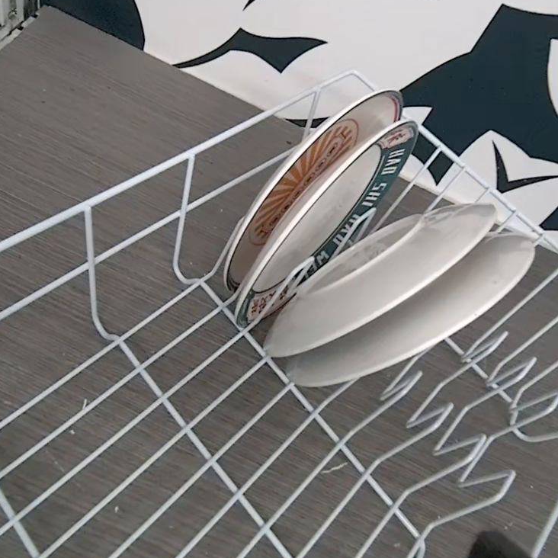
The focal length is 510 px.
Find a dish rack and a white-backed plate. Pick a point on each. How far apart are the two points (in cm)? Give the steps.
Dish rack: at (220, 527), depth ≈ 33.5 cm
White-backed plate: at (403, 257), depth ≈ 30.6 cm
Offset in the image plane ≈ 19.7 cm
Depth offset = 33.5 − 30.6 = 2.9 cm
Distance = √(offset in the image plane² + depth offset²) = √(19.7² + 2.9²) = 19.9 cm
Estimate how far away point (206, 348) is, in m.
0.403
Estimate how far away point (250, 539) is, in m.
0.332
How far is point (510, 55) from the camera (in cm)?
50.1
